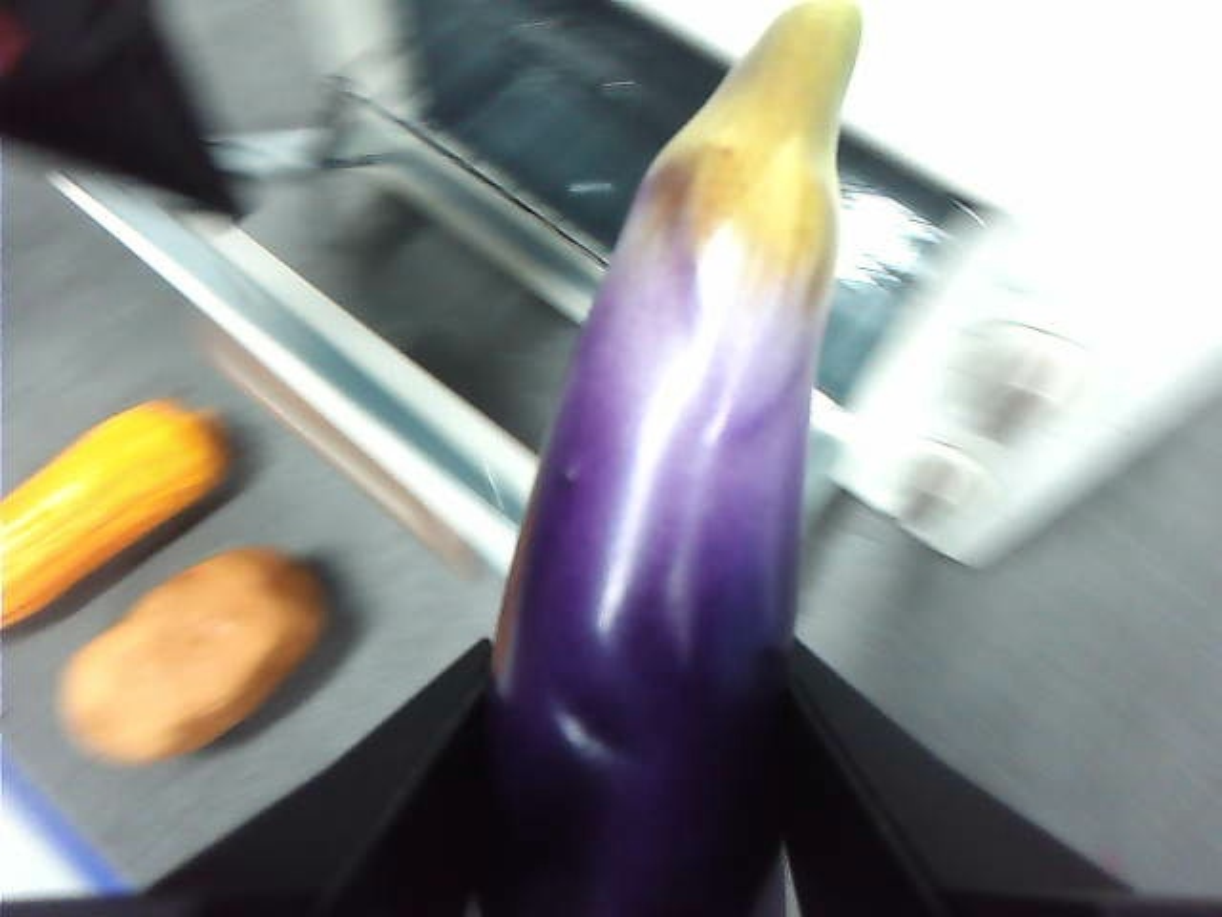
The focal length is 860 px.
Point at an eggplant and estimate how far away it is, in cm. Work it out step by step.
Position in the image: (669, 537)
Opposite edges: (548, 444), (803, 470)
Size in pixels = √((803 − 548)² + (470 − 444)²) = 256 px
Physical size ≈ 2.8 cm
Depth = focal length × physical size / size in pixels = 860 × 2.8 / 256 = 9.4 cm
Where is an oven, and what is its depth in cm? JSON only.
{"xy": [993, 440], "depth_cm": 29.5}
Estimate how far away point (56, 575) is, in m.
0.345
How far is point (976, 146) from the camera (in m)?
0.230
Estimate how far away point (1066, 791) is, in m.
0.360
